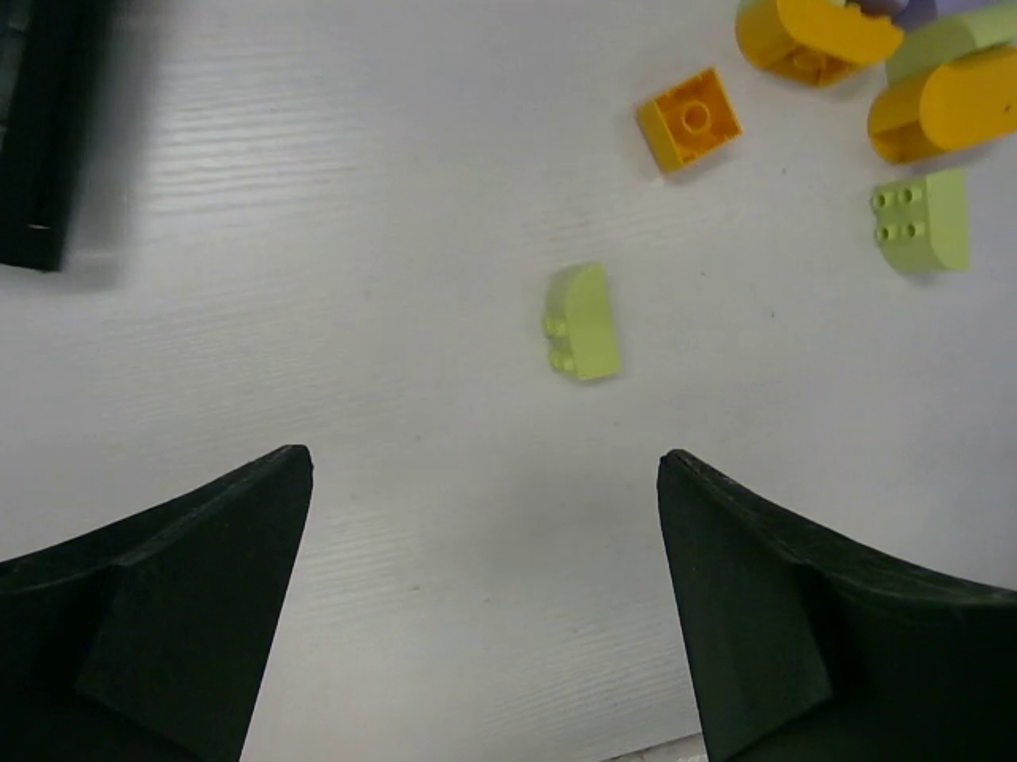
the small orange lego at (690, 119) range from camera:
11.0 in.
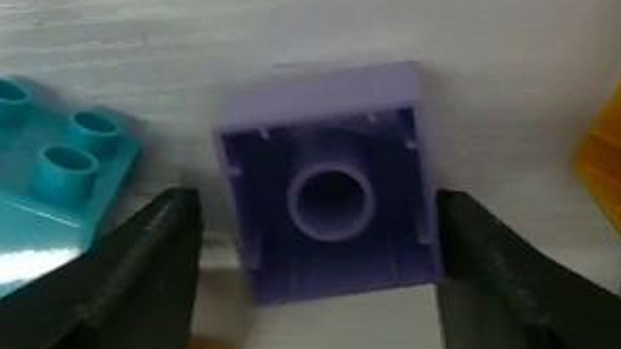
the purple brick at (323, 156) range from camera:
5.2 in.
